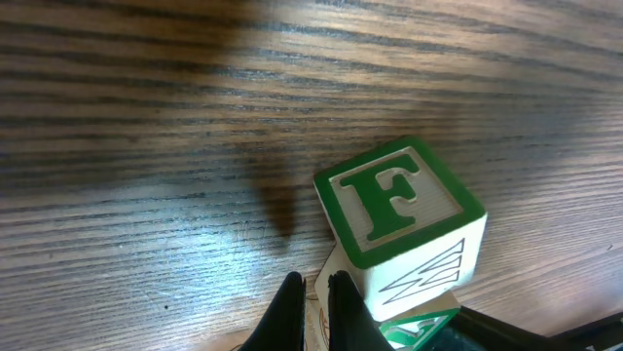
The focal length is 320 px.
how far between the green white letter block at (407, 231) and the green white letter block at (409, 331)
1.7 inches.
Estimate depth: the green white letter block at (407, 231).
2.7 inches.
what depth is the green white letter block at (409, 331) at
3.7 inches.
